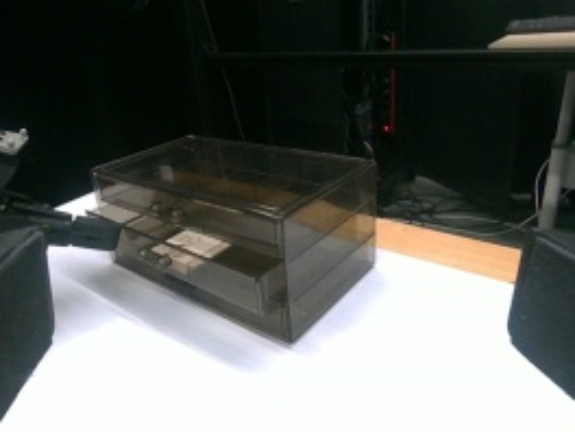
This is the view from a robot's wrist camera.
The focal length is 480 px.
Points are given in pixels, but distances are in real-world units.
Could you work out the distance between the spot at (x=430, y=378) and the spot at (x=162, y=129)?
1.33 m
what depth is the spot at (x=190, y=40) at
1.41 m
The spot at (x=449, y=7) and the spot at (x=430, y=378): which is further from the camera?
The spot at (x=449, y=7)
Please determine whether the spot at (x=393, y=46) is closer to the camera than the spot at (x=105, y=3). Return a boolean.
False
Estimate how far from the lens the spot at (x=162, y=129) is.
1.50 m
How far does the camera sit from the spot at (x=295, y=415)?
0.30 m
